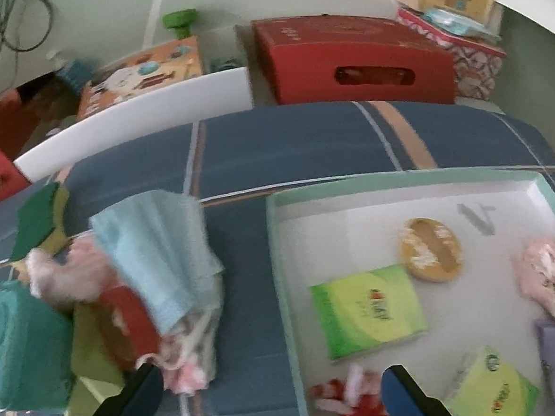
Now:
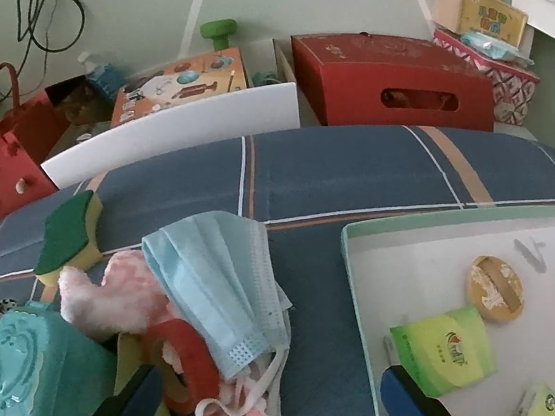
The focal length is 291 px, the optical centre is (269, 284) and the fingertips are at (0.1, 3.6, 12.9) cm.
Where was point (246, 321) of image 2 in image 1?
[174, 282]
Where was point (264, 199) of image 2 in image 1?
[210, 177]
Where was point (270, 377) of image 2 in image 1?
[200, 333]
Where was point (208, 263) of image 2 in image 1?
[144, 234]
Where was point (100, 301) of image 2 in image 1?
[60, 276]
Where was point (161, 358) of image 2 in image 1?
[111, 322]
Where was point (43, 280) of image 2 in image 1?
[17, 266]
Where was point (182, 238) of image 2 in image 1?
[123, 215]
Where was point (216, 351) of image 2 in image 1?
[151, 310]
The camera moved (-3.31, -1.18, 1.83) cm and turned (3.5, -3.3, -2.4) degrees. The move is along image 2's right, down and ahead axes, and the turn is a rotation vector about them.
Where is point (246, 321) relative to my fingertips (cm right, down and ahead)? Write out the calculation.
Same point in image 1: (174, 282)
Lens distortion: small
With the camera's turn undone = (174, 282) rotated by (-3.5, 3.3, 2.4) degrees = (192, 296)
Shift in x = 192 − 246 = -54 px
Pixels from centre = 192 − 269 = -77 px
Depth = (focal length × move right − pixels from centre × move ahead) ÷ shift = (291 × (-3.31) − (-77) × 1.83) ÷ (-54) = (-963.21 − (-140.91)) ÷ (-54) = -822.3 ÷ (-54) = 15.2 cm
Right of the camera = (x − centre x) × depth ÷ focal length = (246 − 269) × 15.2 ÷ 291 = -1.2 cm
Down from the camera = (y − centre y) × depth ÷ focal length = (321 − 284) × 15.2 ÷ 291 = 1.9 cm
Offset = (right, down, depth) − fingertips = (-1.2, 1.9, 15.2) − (0.1, 3.6, 12.9) = (-1.3, -1.7, 2.3) cm
Between the fingers? no
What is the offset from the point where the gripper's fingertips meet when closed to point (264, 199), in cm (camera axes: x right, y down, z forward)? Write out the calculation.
Same point in image 1: (210, 177)
Lens distortion: too large to triangulate
Depth by eye ≈ 24.5 cm
Right of the camera ≈ -0.4 cm
Down from the camera ≈ -7.4 cm
Offset = (right, down, depth) − fingertips = (-0.4, -7.4, 24.5) − (0.1, 3.6, 12.9) = (-0.5, -11.0, 11.6) cm
Between the fingers? no
